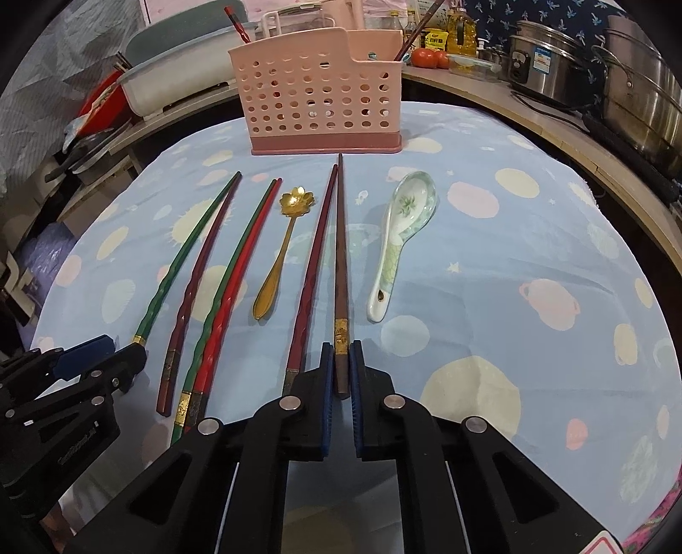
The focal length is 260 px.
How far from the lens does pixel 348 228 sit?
0.18m

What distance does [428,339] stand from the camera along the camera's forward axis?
129 millimetres

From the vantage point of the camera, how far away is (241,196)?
22.7 cm

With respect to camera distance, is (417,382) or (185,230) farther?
(185,230)

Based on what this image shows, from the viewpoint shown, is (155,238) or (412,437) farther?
(155,238)

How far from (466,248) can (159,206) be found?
316 mm

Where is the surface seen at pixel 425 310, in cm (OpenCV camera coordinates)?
(4.5, 1.3, 13.9)

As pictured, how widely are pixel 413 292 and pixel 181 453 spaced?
134 millimetres

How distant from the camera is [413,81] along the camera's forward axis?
517 millimetres

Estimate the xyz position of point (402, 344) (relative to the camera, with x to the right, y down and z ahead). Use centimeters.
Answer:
(3.0, 2.9, 12.8)

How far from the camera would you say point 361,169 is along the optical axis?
237 mm

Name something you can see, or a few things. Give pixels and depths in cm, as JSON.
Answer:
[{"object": "brown chopstick", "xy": [339, 255], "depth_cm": 16.5}, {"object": "pink perforated holder", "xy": [323, 93], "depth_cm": 21.7}, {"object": "gold flower spoon", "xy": [268, 292], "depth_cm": 15.2}, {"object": "ceramic spoon", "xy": [400, 238], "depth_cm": 17.1}]

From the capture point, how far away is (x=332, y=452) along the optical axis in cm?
9.9

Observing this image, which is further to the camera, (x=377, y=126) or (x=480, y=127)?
(x=480, y=127)

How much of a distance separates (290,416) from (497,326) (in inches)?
4.65

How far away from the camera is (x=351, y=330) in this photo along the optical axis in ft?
0.45

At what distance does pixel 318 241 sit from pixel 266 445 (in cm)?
13.9

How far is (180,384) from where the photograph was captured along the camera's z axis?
12.1 cm
